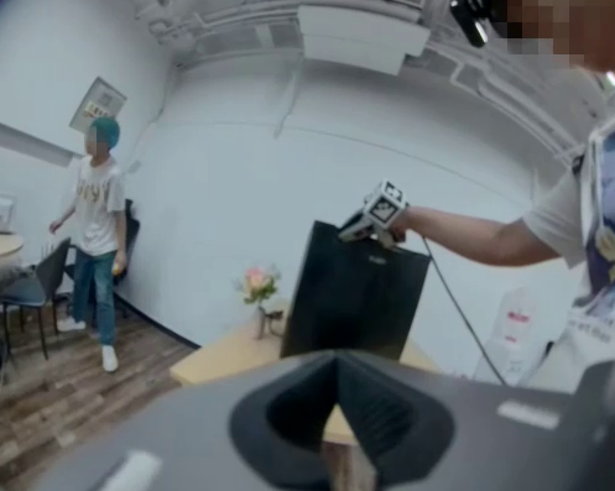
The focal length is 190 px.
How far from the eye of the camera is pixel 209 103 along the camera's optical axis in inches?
68.13

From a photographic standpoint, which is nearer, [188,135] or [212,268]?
[212,268]

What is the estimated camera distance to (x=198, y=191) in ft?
5.314

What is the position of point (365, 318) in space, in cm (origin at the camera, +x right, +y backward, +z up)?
(17.7, -53.1, -22.7)

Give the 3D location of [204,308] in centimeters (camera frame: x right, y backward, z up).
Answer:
(-91.7, -151.8, -53.8)

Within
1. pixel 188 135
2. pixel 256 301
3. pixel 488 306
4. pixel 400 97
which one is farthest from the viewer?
pixel 188 135

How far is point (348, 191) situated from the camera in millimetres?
1388

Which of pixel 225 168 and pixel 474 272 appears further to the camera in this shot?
pixel 225 168

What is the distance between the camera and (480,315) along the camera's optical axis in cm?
110.7

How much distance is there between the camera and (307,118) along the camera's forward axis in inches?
59.65

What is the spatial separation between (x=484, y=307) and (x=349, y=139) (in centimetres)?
184.6

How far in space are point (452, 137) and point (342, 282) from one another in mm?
1815

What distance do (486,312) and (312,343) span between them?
1634mm

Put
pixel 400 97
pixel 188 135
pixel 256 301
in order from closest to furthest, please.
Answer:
1. pixel 256 301
2. pixel 400 97
3. pixel 188 135

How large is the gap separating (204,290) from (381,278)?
1529 mm

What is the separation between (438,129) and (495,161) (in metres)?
0.672

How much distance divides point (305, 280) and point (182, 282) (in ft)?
5.161

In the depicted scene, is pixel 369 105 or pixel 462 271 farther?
pixel 369 105

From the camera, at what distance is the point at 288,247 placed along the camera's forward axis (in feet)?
4.671

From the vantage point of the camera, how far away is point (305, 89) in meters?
1.561

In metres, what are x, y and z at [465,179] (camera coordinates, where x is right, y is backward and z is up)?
(1.345, -1.244, 0.605)

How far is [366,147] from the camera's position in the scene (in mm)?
1399

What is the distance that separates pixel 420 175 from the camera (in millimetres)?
1311
